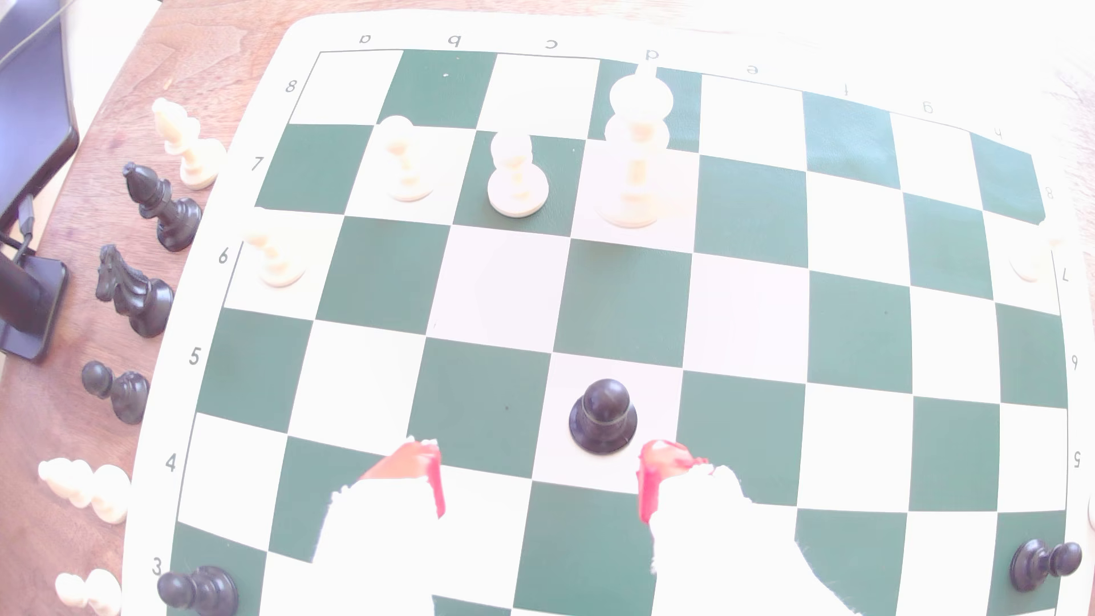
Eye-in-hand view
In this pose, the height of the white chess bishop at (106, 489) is 4.4 cm.
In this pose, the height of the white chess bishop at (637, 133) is 4.3 cm.
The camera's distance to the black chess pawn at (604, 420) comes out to 17.3 cm.
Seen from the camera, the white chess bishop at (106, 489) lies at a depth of 17.3 cm.
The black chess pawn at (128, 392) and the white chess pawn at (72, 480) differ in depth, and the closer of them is the white chess pawn.
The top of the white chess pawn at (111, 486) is 1.6 cm above the table.
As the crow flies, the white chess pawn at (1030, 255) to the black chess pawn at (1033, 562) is 11.5 cm.
